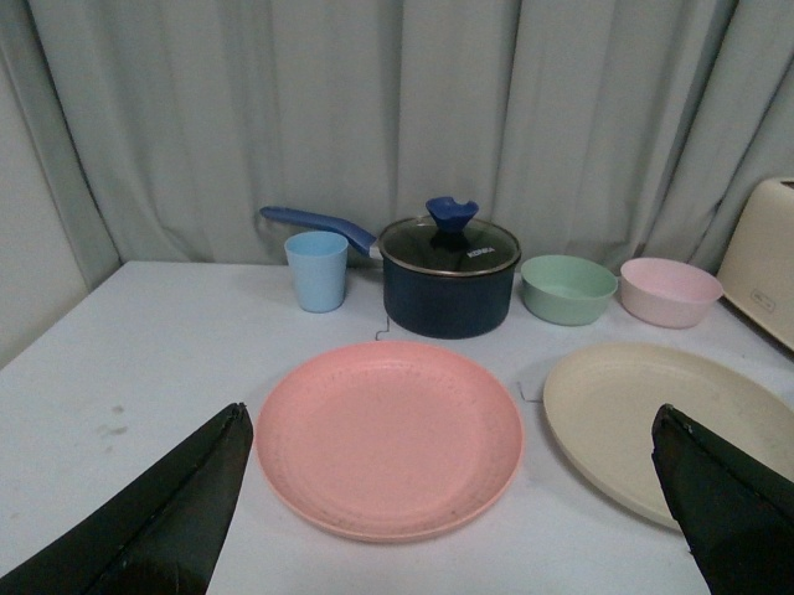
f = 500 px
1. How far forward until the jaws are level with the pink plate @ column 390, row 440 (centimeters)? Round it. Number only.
24
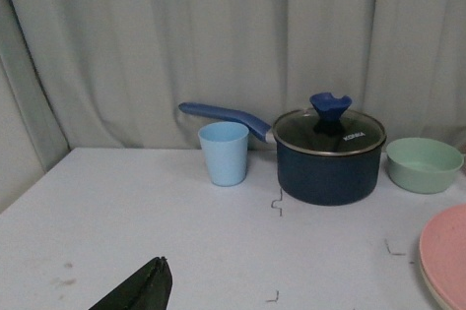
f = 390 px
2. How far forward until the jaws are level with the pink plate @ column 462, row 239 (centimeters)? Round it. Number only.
31
